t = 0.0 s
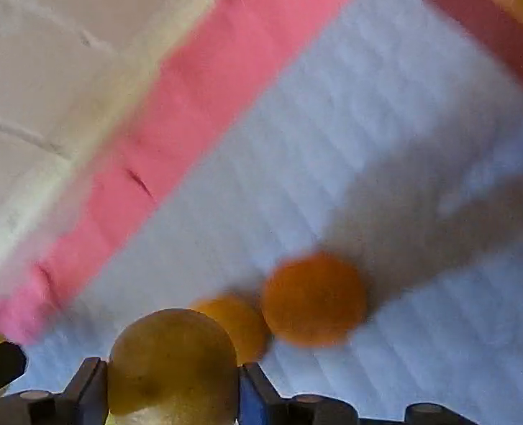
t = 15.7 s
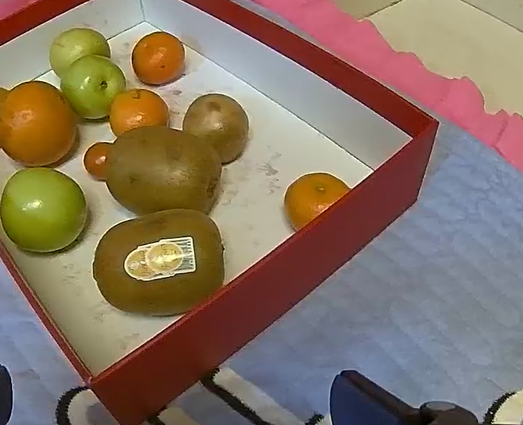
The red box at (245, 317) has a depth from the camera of 24.8 centimeters.
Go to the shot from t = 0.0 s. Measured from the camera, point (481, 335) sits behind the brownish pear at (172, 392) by 5.7 centimeters.
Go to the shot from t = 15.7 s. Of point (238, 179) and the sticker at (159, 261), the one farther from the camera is point (238, 179).
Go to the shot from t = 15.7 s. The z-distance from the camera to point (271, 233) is 31.2 centimeters.
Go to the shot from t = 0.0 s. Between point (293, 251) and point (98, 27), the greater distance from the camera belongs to point (98, 27).
